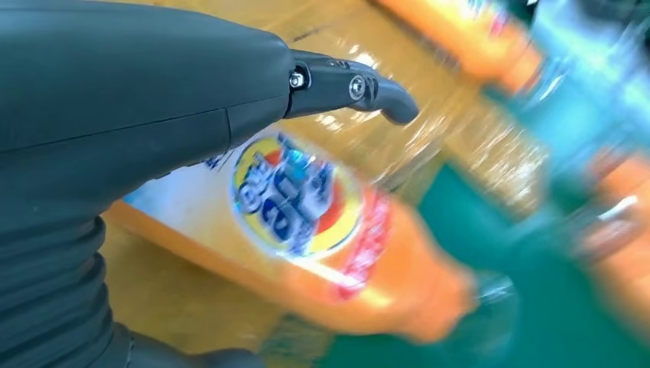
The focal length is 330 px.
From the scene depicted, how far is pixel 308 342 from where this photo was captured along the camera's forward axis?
0.189 m

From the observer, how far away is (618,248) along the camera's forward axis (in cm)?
28.1

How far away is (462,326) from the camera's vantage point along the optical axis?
0.235 meters

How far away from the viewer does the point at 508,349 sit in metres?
0.241

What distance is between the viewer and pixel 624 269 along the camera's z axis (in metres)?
0.280

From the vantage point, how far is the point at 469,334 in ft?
0.768

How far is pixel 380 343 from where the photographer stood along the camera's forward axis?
0.205 m

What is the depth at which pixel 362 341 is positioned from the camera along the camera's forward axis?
0.661 feet
